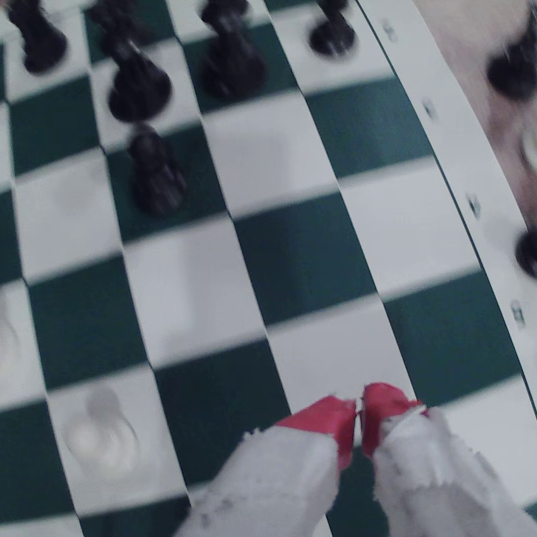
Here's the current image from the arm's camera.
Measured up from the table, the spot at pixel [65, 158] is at 0.0 centimetres.
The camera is 18.2 centimetres above the table.
